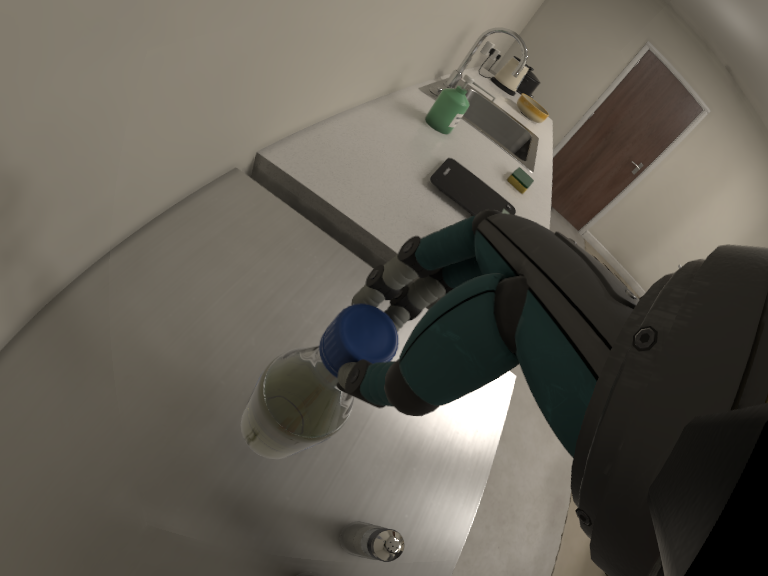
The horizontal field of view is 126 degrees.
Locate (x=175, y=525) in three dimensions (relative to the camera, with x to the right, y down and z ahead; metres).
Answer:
(-0.206, 0.235, 0.247)

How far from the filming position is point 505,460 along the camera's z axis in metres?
1.499

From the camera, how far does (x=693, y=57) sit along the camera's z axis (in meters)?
1.770

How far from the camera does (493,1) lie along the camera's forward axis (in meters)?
1.062

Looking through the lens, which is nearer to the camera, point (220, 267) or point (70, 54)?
point (70, 54)

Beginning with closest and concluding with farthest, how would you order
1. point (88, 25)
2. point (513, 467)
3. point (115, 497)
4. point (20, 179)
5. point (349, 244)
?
point (88, 25) → point (20, 179) → point (115, 497) → point (349, 244) → point (513, 467)

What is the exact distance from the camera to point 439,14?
2.523 feet

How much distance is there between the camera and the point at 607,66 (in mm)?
2291

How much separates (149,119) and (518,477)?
187.2cm

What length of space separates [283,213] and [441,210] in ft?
1.090

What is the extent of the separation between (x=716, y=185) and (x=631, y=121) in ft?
3.895

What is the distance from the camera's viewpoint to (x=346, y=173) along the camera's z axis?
0.636 meters

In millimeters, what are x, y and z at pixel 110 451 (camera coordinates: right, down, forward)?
(-279, 167, 253)

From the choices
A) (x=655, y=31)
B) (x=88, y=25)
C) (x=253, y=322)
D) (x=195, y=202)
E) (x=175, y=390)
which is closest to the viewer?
(x=88, y=25)

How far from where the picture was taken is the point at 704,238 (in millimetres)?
2690

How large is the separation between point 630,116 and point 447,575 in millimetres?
3692

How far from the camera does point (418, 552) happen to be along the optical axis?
1.092 feet

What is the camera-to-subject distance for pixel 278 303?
17.37 inches

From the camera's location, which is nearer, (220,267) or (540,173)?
(220,267)

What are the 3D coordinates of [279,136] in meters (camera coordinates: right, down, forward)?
(-0.197, -0.286, 0.598)

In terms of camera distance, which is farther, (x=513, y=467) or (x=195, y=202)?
(x=513, y=467)

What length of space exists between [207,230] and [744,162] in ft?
14.215

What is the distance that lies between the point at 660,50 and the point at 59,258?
3909 mm
